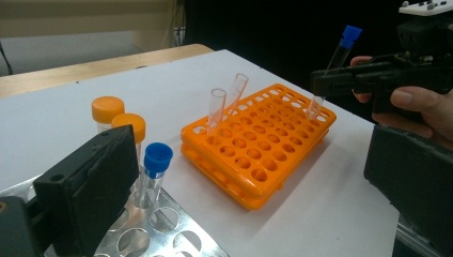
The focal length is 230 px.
**Question:** Which is at less depth: the blue cap at (157, 152) or the blue-capped tube at (352, 33)? Reply in plain English.
**Answer:** Looks like the blue cap.

**Question:** What's the overall length of the blue cap at (157, 152)? Measure in m. Roughly is fine. Reply in plain English.
**Answer:** 0.02 metres, roughly.

**Question:** How distant is the blue-capped tube at (352, 33) from the orange rack at (249, 156)? Measure in m. Roughly is fine. Reply in plain English.
**Answer:** That's roughly 0.17 metres.

